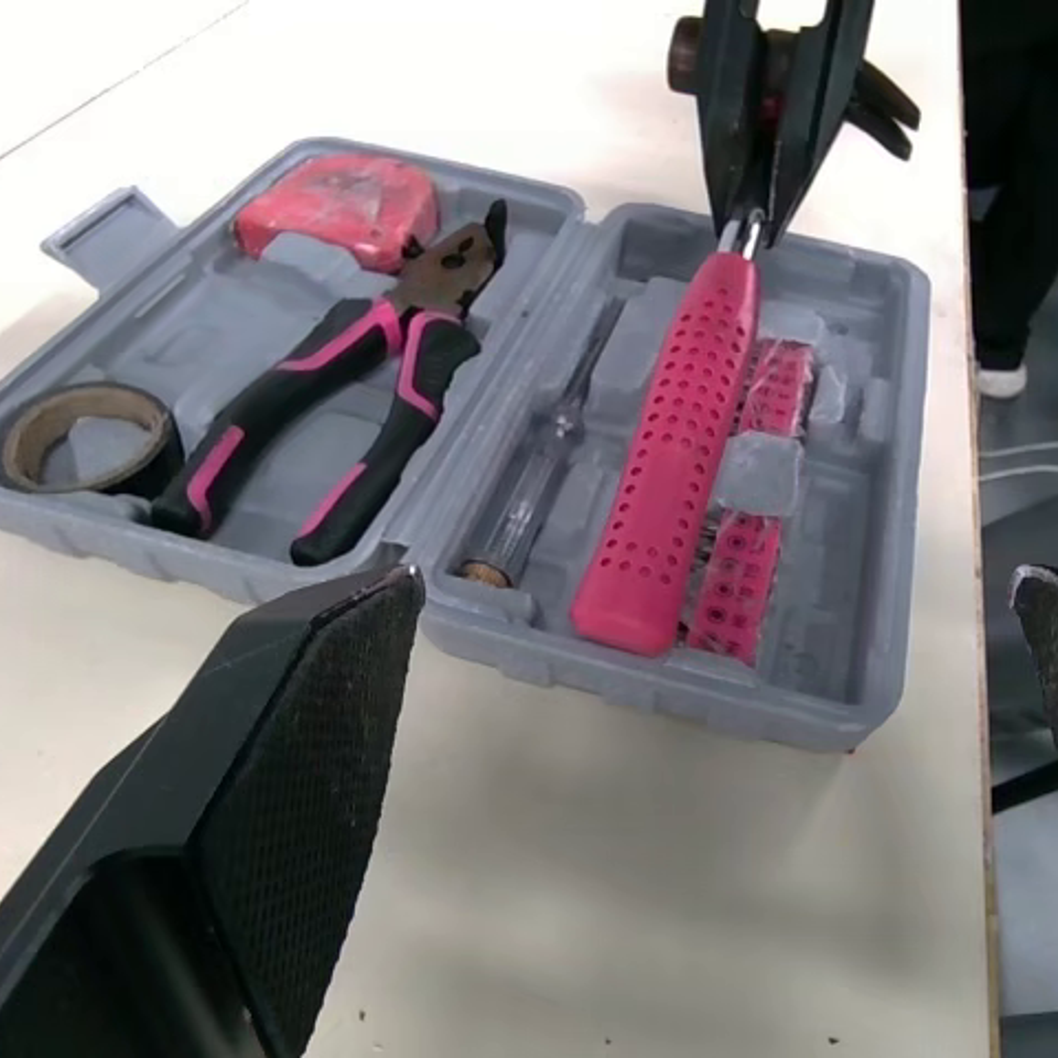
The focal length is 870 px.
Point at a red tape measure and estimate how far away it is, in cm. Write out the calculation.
Location: (340, 210)
Edge pixels: (255, 197), (436, 221)
Size in pixels = sqrt((436 - 255)**2 + (221 - 197)**2) = 183 px
True size ~ 6.3 cm
Depth = focal length * true size / size in pixels = 870 * 6.3 / 183 = 30.0 cm
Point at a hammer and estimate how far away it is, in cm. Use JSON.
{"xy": [671, 452], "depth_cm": 20.8}
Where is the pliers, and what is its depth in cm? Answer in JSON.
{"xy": [400, 435], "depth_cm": 23.9}
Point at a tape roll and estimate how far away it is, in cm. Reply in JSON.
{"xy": [84, 430], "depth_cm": 23.6}
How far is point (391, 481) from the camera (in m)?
0.231
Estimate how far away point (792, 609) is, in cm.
22.0
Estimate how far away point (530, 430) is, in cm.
24.9
